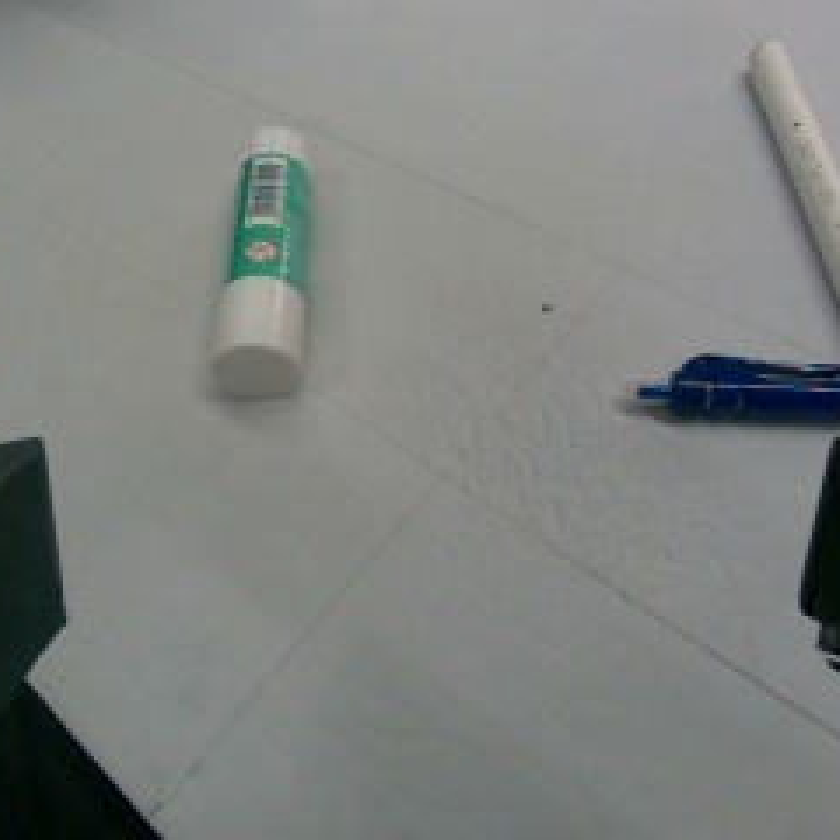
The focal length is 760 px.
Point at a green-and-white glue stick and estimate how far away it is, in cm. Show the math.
Location: (264, 292)
Endpoints: (234, 260), (307, 264)
Size in pixels = √((307 - 234)² + (264 - 260)²) = 73 px
True size ≈ 2.2 cm
Distance from the camera = focal length × true size / size in pixels = 760 × 2.2 / 73 = 22.9 cm
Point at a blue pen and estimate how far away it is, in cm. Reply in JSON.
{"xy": [722, 386], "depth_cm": 19.8}
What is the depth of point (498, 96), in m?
0.291
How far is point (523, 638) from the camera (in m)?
0.180
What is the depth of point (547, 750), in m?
0.166
